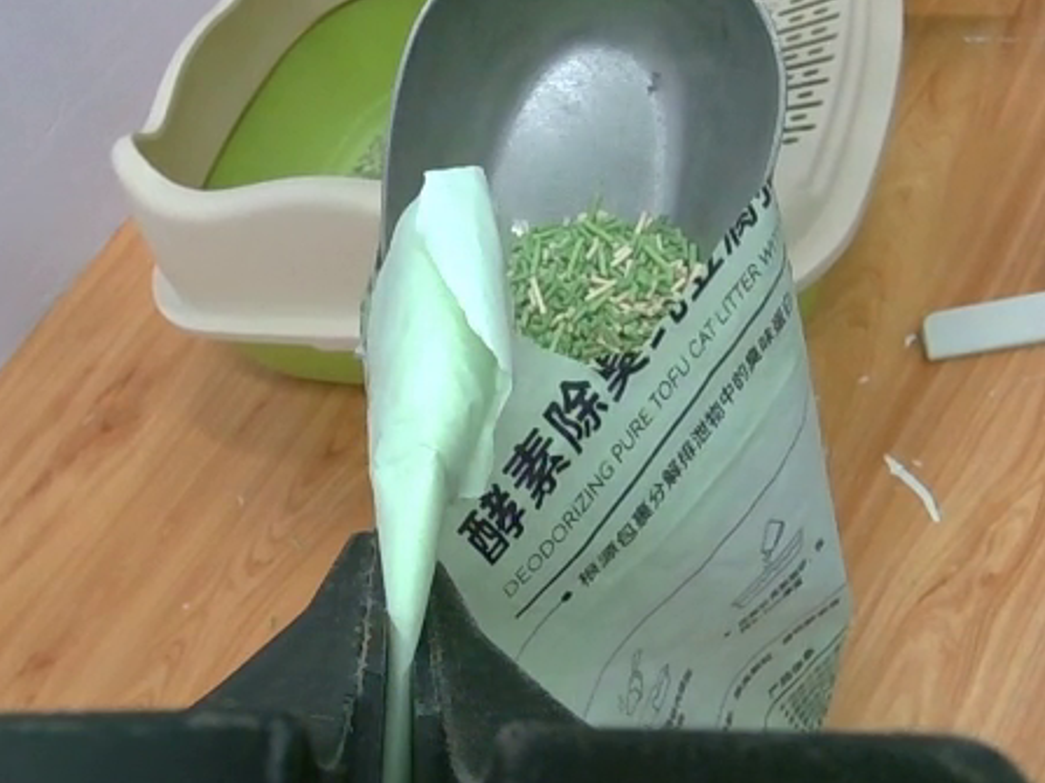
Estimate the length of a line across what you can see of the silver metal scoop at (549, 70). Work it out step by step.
Real size: about 7.8 cm
Opposite edges: (400, 70), (781, 70)
Size in the image = 781 - 400 = 381 px
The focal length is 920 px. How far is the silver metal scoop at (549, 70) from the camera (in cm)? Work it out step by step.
Distance = focal length * real size / size in the image = 920 * 7.8 / 381 = 18.8 cm
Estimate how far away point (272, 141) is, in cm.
57.3
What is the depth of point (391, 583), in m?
0.114
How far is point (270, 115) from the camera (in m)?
0.571
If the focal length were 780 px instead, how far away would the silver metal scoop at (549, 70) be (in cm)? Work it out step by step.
Distance = focal length * real size / size in the image = 780 * 7.8 / 381 = 16.0 cm
